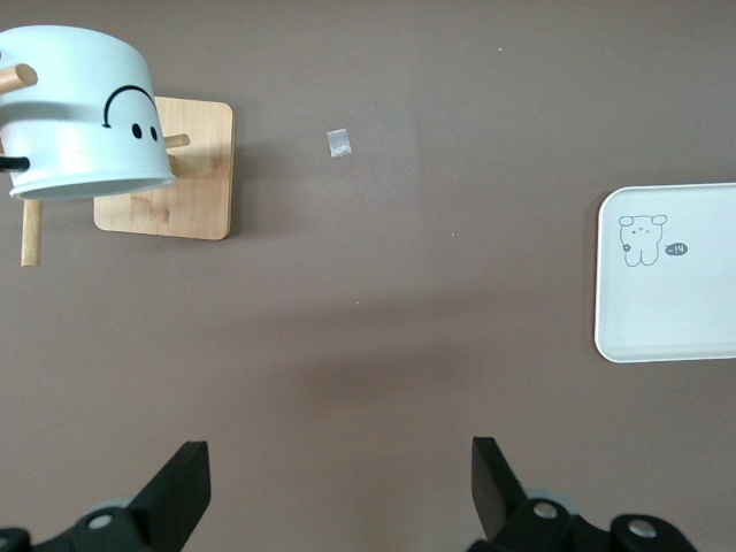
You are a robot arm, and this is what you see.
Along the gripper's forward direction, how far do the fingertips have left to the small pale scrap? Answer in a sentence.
To be level with the small pale scrap, the gripper must still advance 38.6 centimetres.
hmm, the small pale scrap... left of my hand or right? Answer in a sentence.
To bring the tool in line with the small pale scrap, nudge it left.
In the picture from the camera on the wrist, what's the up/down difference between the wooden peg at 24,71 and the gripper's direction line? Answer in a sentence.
Seen from the wrist camera, the wooden peg at 24,71 sits off the gripper axis vertically, at 15.5 centimetres up.
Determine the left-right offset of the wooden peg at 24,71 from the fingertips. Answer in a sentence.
The left/right displacement of the wooden peg at 24,71 relative to the tool tip is 15.1 centimetres left.
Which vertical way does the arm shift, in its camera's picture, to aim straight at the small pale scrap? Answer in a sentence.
To line up on the small pale scrap, the camera view shows the gripper should go up.
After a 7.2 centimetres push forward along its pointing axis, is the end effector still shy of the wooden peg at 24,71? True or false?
False
